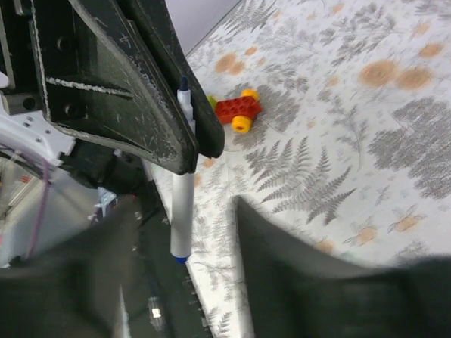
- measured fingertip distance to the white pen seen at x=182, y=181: 2.7cm.
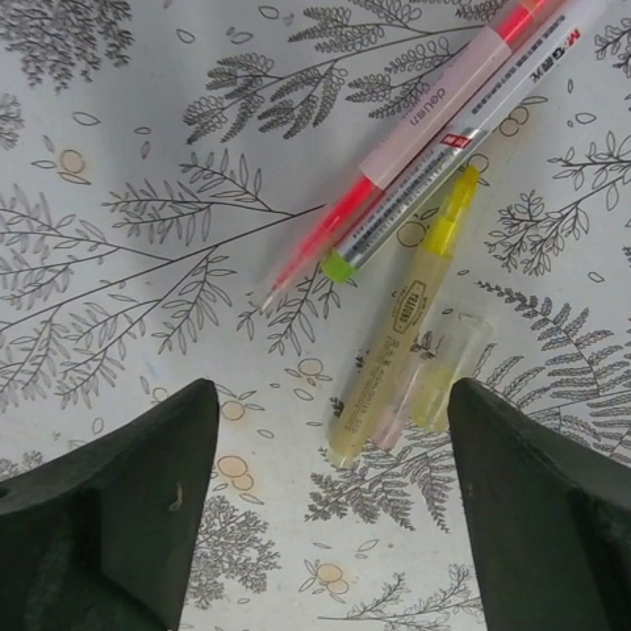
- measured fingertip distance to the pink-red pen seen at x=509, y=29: 10.5cm.
